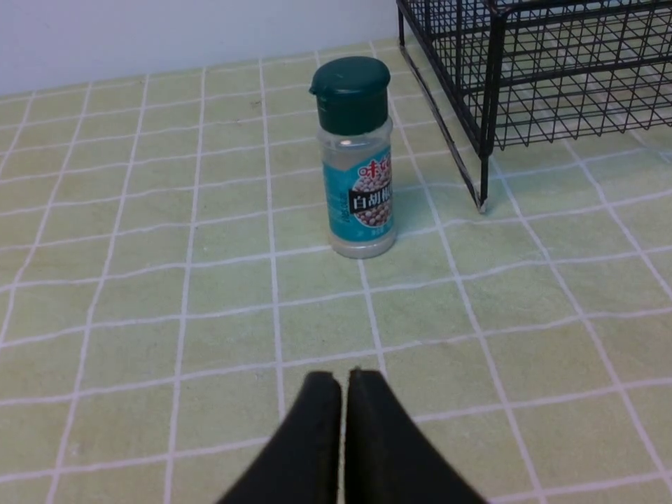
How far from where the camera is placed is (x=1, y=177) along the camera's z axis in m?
0.44

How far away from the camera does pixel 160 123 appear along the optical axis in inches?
18.91

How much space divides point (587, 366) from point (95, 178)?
0.33 meters

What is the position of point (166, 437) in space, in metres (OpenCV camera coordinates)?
(-0.074, 0.080, 0.273)

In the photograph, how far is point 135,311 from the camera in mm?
332

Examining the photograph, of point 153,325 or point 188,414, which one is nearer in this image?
point 188,414

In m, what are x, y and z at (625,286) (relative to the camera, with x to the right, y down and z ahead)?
(0.143, 0.017, 0.315)

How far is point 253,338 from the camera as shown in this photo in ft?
1.02

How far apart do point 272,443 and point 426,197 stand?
1.005 ft

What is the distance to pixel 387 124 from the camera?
0.992 feet

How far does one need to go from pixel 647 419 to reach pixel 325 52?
0.40 meters

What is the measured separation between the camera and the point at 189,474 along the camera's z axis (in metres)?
0.26

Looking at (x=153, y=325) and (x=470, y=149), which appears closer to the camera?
(x=153, y=325)

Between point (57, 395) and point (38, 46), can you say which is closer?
point (57, 395)

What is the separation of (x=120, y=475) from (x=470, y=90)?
0.961 ft

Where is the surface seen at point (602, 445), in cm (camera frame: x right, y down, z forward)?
(10.5, 7.7, 25.2)

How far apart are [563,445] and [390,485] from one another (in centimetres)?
20.2

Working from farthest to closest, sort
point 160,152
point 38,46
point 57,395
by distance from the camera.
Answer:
point 38,46 > point 160,152 > point 57,395

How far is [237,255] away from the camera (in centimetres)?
35.9

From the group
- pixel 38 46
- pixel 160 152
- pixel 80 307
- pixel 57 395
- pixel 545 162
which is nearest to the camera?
pixel 57 395

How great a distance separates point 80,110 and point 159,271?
0.22 meters

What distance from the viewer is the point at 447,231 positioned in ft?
1.17

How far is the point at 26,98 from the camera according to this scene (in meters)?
0.53
